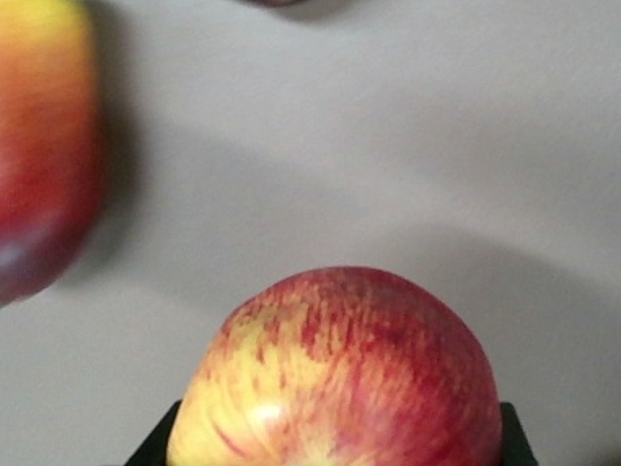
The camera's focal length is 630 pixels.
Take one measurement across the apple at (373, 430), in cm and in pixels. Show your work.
Real size ≈ 6.4 cm
Edges: (171, 430), (501, 430)
Apparent size = 501 - 171 = 330 px
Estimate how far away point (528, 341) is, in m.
0.257
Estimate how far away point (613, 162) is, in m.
0.238
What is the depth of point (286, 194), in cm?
25.3
